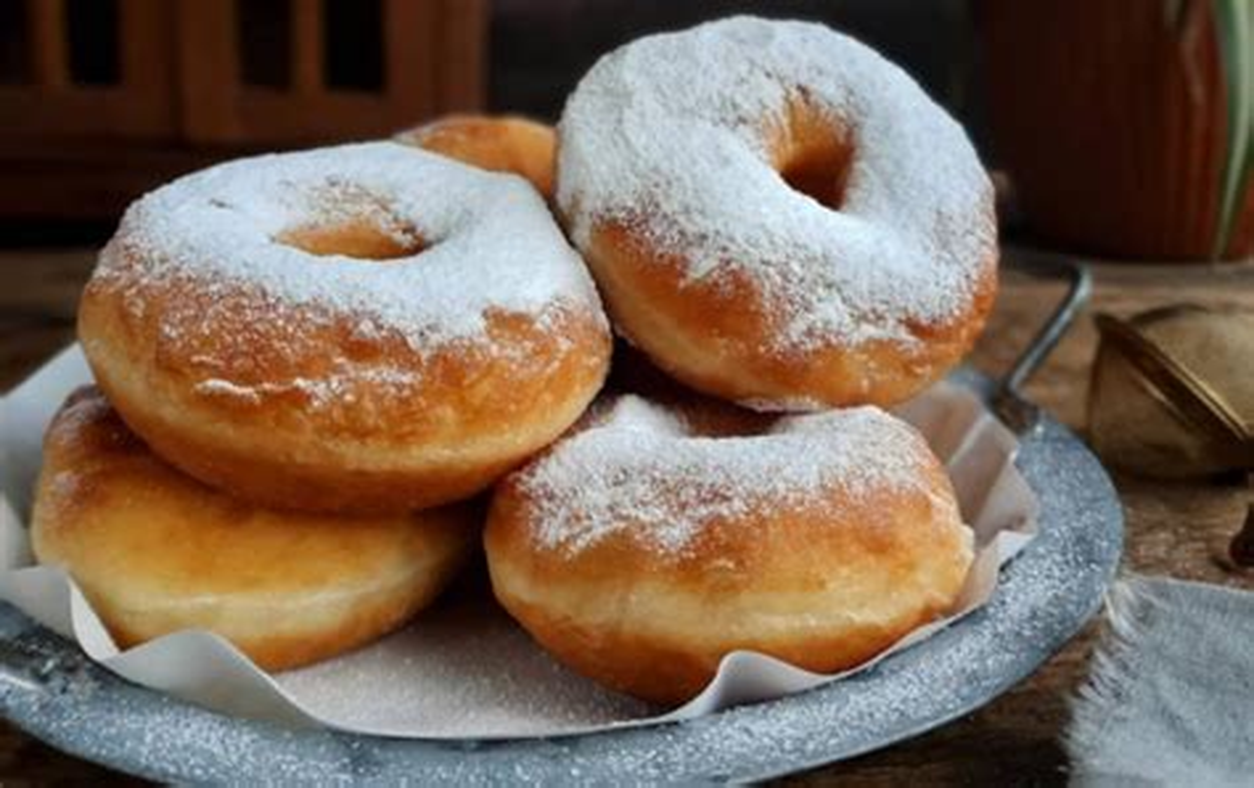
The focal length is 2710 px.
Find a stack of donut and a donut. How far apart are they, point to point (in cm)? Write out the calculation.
Stack of donut: pixel (496, 368), depth ≈ 45.8 cm
Donut: pixel (345, 329), depth ≈ 45.2 cm
Offset across the image ≈ 2.6 cm
Depth offset = 45.8 − 45.2 = 0.6 cm
Straight-line distance = √(offset across the image² + depth offset²) = √(2.6² + 0.6²) = 2.7 cm
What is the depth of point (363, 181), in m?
0.50
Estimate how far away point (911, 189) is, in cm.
50.7
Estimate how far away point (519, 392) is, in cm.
46.0
